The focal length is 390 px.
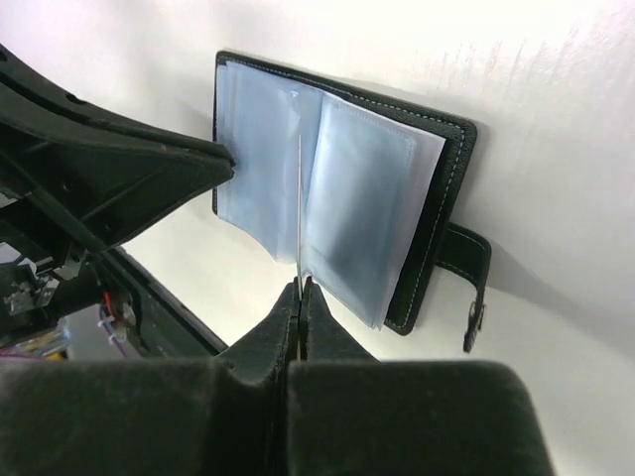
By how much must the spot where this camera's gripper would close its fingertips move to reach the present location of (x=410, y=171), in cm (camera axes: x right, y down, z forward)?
(4.2, -4.7, 0.6)

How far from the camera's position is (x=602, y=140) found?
4.74 inches

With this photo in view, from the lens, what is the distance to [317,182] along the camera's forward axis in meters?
0.194

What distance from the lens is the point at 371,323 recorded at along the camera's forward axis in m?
0.190

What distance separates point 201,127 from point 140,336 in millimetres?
325

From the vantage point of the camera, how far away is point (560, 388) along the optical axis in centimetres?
15.3

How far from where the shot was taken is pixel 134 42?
0.938ft

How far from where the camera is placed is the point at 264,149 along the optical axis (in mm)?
212

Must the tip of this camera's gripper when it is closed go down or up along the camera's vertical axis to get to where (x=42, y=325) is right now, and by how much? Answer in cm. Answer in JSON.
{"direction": "down", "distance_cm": 7.7}

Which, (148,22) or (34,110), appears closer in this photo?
(34,110)

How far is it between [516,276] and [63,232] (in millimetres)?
218

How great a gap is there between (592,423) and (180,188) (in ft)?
0.718

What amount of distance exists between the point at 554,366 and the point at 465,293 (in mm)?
43

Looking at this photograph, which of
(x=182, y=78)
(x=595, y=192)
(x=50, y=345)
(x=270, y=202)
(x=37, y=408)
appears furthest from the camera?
(x=50, y=345)

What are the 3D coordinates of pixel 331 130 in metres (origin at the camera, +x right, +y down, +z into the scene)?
(0.005, -0.050, 0.179)

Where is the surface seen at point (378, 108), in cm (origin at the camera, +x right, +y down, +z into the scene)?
(2.4, -5.5, 16.2)

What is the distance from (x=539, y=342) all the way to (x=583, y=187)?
63 millimetres

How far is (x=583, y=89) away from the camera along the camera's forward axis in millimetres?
120

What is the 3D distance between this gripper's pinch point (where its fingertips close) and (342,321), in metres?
0.084

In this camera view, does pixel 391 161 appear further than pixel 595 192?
Yes

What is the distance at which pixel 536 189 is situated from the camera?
0.451ft

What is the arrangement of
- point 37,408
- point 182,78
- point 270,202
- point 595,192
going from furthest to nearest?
point 182,78, point 270,202, point 595,192, point 37,408

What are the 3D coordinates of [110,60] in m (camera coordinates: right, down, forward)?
(-0.174, -0.149, 0.320)

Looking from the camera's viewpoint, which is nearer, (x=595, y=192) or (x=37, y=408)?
(x=37, y=408)

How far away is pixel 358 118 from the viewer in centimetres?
16.7

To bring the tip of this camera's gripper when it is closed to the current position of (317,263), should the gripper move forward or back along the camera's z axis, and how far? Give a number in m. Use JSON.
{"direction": "forward", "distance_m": 0.061}

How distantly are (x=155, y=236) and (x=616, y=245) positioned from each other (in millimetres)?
348
